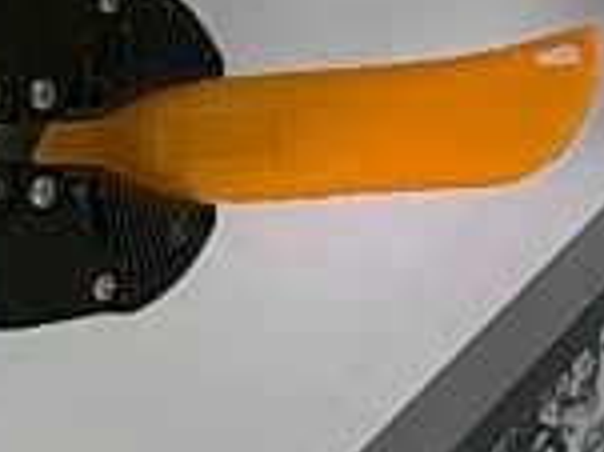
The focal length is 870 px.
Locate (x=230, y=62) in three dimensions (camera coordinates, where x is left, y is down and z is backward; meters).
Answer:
(0.033, -0.080, -0.432)

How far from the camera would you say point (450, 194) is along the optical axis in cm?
55.5

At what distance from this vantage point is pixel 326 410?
1.799 feet

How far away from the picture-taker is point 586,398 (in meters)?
2.236

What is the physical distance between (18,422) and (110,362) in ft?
0.148

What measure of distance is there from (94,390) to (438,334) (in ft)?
0.769

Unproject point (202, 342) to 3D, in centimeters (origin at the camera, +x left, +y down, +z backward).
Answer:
(4.8, 5.9, -47.8)

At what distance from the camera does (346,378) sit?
0.550 metres

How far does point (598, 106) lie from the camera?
0.621m

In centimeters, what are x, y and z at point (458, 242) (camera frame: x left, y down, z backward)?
(-10.4, 1.1, -57.5)

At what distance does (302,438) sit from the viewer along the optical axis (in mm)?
544

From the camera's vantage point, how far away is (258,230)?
0.475m

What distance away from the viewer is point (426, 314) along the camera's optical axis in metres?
0.576

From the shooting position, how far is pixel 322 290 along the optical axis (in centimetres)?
51.6
